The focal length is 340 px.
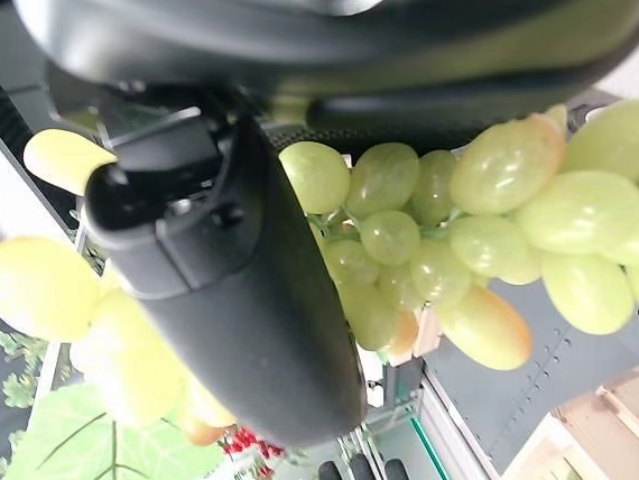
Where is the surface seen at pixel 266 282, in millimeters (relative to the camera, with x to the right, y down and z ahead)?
(-11, 8, 67)

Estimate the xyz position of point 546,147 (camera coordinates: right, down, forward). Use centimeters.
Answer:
(6.2, -2.5, 9.1)

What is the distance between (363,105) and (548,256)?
81 millimetres

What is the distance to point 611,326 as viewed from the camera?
100 mm

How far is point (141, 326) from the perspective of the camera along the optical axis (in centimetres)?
9.5

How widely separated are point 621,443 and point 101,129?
0.520 meters

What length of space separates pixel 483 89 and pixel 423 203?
4.6 centimetres

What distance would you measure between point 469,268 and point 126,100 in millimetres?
100

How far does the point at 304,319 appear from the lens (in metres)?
0.077

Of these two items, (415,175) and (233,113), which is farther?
(415,175)

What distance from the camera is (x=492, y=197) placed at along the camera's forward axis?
98 mm

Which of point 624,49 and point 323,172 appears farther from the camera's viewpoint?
point 323,172

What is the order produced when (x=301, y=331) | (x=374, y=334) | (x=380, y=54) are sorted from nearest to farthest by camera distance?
(x=380, y=54) → (x=301, y=331) → (x=374, y=334)

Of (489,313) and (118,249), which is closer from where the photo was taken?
(118,249)

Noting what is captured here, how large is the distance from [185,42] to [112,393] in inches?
3.93

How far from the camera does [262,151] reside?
0.065 meters

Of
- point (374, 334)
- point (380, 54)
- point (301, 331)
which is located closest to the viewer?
point (380, 54)

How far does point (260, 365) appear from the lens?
0.253 feet

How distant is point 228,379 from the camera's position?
0.257ft

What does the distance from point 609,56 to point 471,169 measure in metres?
0.039

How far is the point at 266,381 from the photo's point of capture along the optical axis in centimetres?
8.0

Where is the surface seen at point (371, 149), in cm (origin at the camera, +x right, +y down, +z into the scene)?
(1.5, -2.6, 9.9)

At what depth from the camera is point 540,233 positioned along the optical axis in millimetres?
98
